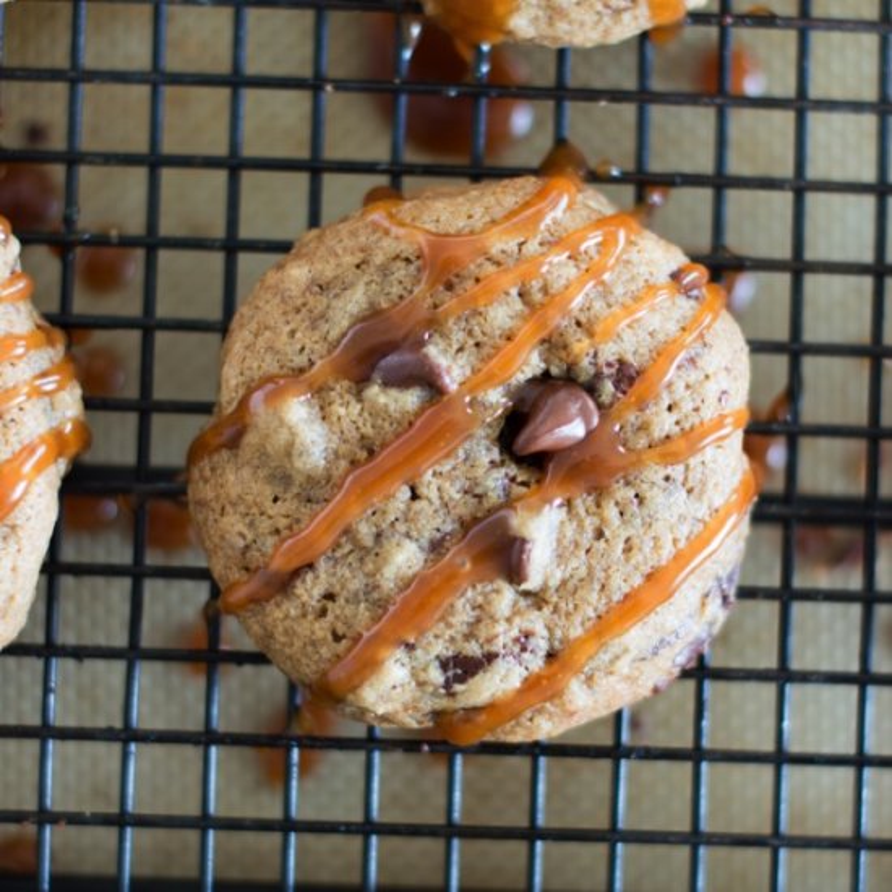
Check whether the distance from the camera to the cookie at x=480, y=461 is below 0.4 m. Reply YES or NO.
YES

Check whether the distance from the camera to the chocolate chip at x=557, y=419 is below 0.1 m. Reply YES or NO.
NO

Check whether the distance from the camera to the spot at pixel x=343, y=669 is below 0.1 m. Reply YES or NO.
NO

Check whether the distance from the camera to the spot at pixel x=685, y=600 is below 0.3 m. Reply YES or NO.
YES

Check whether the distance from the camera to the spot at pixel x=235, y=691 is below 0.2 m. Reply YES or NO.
NO

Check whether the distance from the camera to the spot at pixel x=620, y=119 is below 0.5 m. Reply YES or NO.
YES

